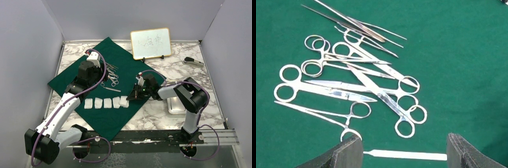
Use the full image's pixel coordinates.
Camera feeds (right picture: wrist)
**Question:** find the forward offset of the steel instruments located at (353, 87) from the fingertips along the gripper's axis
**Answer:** 17.0cm.

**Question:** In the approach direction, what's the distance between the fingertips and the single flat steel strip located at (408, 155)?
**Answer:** 9.3cm.

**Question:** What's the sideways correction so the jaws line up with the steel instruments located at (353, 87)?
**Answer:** Left by 8.0cm.

